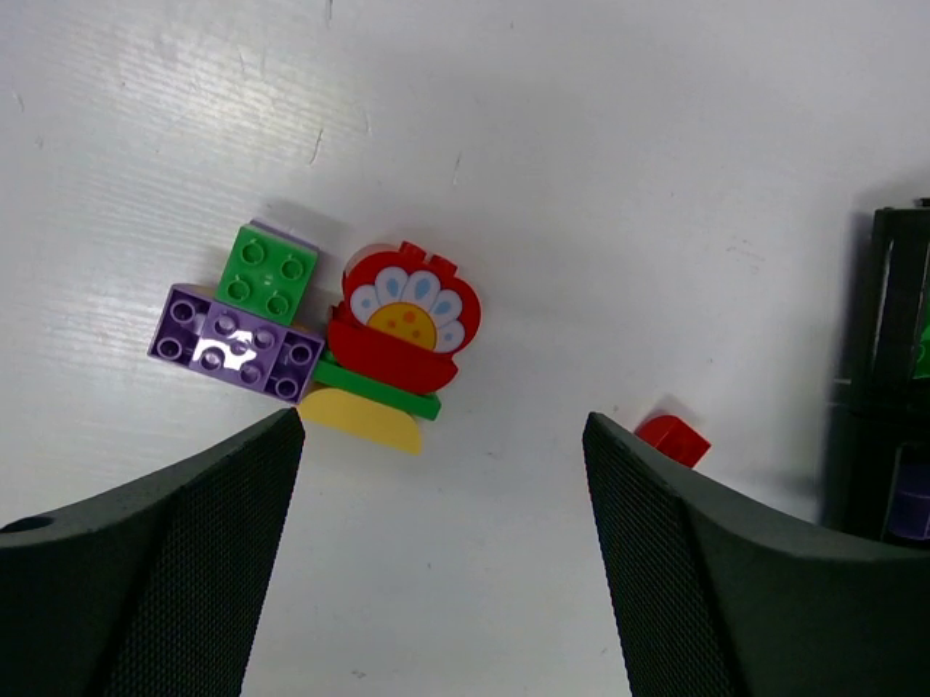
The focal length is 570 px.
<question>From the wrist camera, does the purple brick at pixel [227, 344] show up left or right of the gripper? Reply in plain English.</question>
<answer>Left!</answer>
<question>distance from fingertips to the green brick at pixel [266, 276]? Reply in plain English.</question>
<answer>The gap is 12 cm.</answer>
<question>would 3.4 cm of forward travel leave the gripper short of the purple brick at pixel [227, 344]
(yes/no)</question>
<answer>yes</answer>
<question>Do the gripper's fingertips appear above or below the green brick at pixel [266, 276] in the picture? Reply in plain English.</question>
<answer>In the picture, the gripper's fingertips are below the green brick at pixel [266, 276].</answer>
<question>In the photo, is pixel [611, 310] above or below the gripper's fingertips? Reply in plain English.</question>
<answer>Pixel [611, 310] appears above the gripper's fingertips in the photo.</answer>
